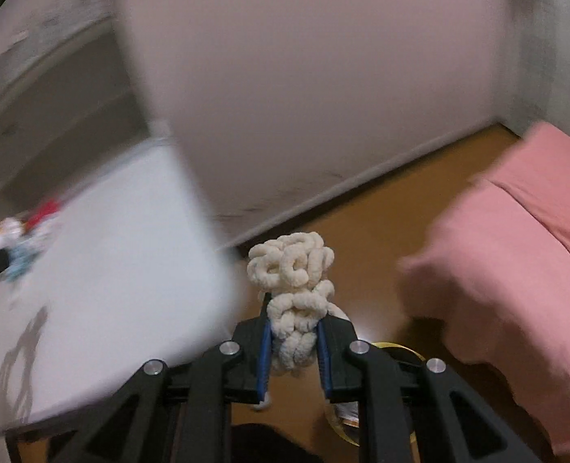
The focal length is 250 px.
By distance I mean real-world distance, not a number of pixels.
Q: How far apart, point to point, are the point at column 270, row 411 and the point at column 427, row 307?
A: It's about 21.3 inches.
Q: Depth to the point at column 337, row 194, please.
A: It's about 43.5 inches away.
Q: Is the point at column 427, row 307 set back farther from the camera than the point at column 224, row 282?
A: yes
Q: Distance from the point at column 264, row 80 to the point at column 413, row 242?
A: 33.3 inches
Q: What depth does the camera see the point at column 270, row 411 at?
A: 24.2 inches, roughly.
